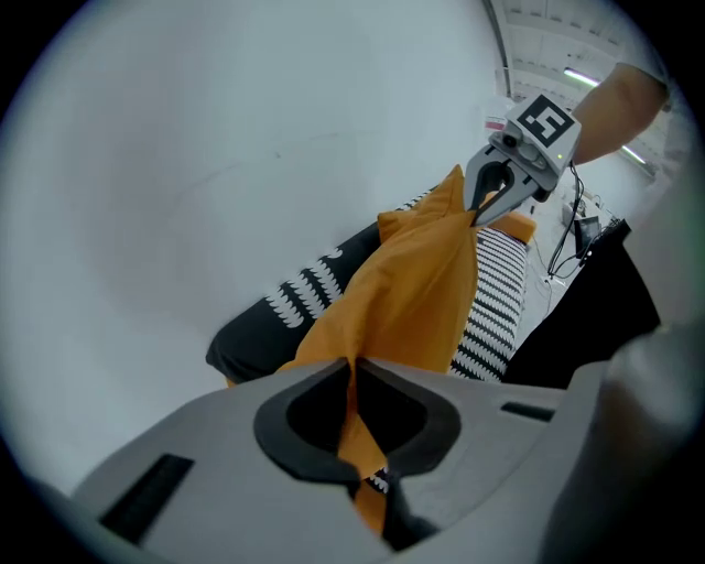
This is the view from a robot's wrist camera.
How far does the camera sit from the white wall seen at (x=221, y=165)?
The depth is 0.201 metres.

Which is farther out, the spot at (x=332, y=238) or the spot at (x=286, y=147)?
It would be the spot at (x=332, y=238).

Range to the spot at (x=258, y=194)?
Close to 0.275 metres.

